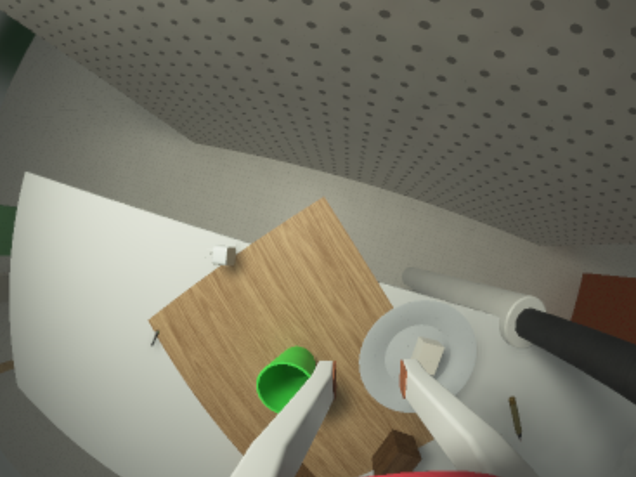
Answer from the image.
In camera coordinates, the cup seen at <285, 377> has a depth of 0.405 m.
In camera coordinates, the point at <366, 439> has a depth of 0.404 m.
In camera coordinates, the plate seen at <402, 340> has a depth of 0.403 m.
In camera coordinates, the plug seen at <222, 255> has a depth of 0.403 m.
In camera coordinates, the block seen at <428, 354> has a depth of 0.367 m.
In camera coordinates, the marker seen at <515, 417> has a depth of 0.366 m.
